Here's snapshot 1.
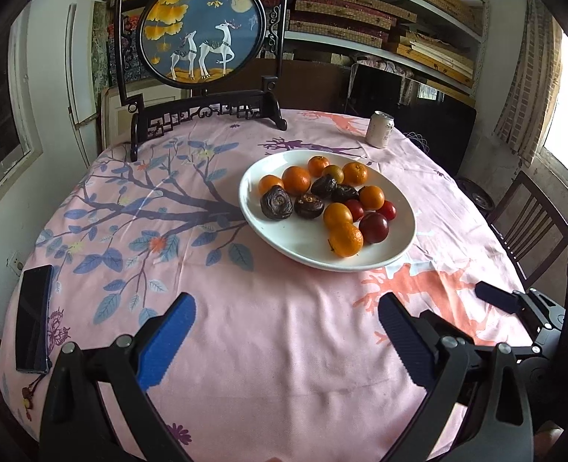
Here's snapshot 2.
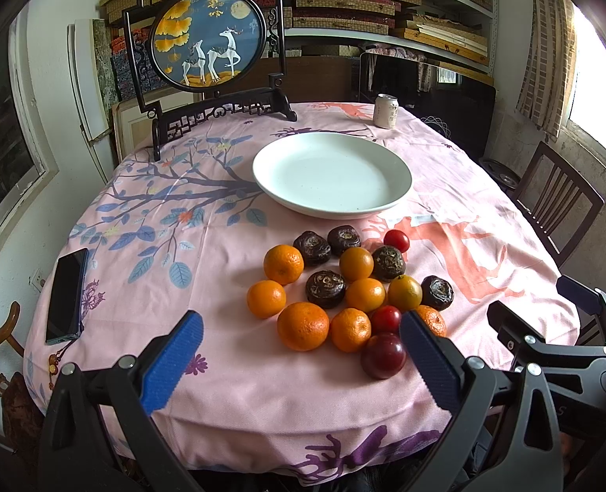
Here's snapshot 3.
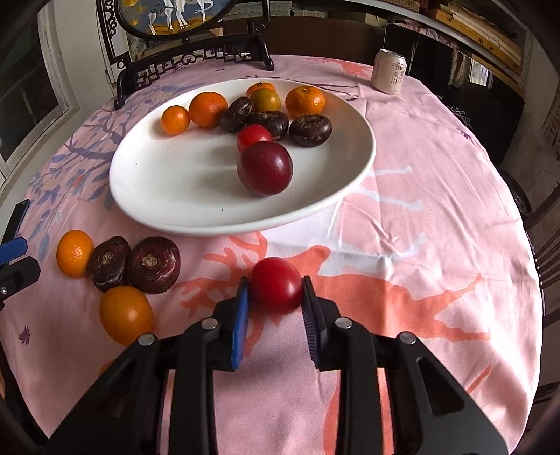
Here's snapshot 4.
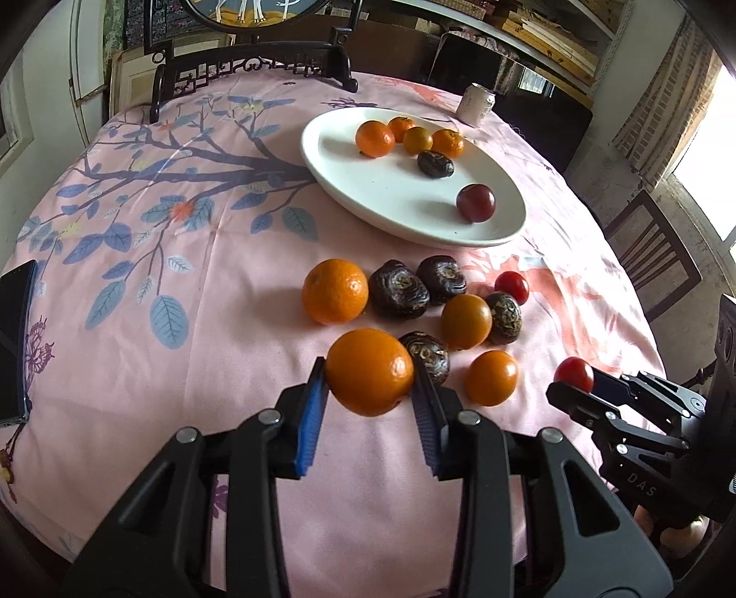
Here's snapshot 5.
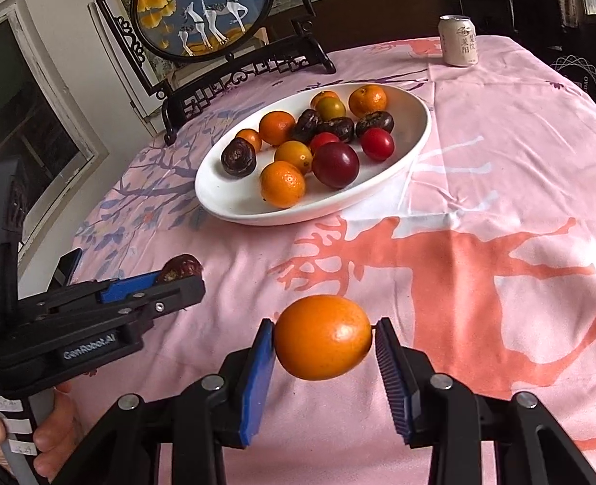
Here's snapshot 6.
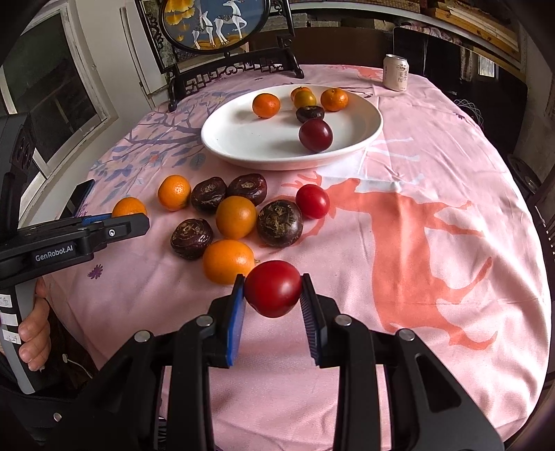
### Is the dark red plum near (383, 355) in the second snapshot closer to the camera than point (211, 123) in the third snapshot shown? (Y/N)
Y

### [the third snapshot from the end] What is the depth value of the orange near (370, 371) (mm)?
about 102 mm

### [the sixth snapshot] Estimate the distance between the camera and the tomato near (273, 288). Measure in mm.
about 103 mm

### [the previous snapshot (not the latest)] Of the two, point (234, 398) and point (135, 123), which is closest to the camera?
point (234, 398)

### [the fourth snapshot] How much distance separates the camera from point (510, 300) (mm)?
about 199 mm

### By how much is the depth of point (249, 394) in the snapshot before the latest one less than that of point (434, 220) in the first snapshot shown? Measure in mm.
265 mm

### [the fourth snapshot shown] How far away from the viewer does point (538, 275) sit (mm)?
about 259 mm

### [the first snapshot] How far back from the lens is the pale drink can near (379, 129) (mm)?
about 495 mm

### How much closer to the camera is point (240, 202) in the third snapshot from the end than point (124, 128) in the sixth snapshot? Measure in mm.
814 mm

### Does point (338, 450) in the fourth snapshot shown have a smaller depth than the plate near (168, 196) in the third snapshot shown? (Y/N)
Y

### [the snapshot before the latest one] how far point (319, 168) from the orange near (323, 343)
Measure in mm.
about 167 mm

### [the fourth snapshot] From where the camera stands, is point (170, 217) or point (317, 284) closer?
point (317, 284)

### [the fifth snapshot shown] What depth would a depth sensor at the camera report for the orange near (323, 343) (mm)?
about 102 mm

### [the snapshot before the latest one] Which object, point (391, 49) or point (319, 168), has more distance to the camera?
point (391, 49)

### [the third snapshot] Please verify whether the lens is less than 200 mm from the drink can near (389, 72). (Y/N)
N

